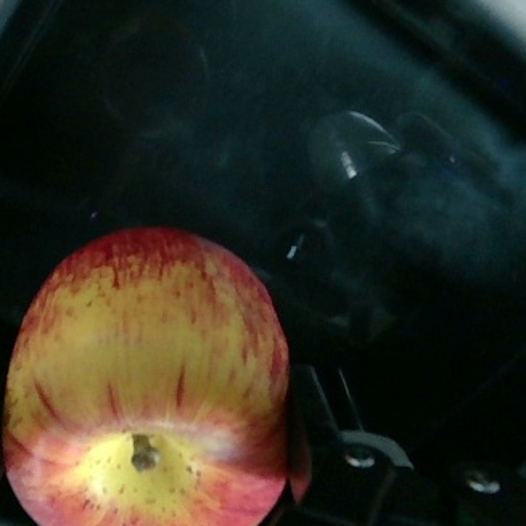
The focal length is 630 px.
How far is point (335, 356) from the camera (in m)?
0.341
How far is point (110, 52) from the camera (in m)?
0.270
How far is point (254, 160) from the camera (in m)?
0.294
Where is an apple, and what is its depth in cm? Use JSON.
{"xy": [147, 377], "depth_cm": 12.4}
